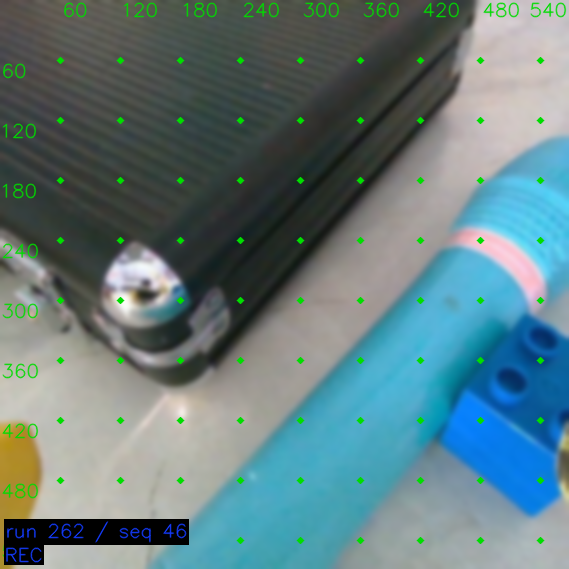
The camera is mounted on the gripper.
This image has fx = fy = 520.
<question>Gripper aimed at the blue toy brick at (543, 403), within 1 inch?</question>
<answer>No.</answer>
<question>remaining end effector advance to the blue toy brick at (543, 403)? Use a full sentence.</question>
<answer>Projected onto the approach axis, the distance from the fingertips to the blue toy brick at (543, 403) comes to 1.2 inches.</answer>
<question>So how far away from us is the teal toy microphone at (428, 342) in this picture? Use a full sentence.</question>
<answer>Measured from the camera, the teal toy microphone at (428, 342) is 5.7 inches away.</answer>
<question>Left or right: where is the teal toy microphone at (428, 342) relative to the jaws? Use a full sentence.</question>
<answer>In the photo, the teal toy microphone at (428, 342) is found to the right of the gripper.</answer>
